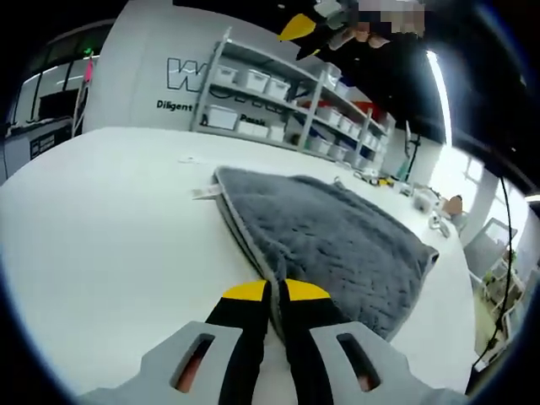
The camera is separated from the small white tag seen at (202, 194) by 9.2 in.
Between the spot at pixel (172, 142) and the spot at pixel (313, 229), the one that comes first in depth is the spot at pixel (313, 229).
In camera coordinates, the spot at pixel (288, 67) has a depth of 79.9 in.
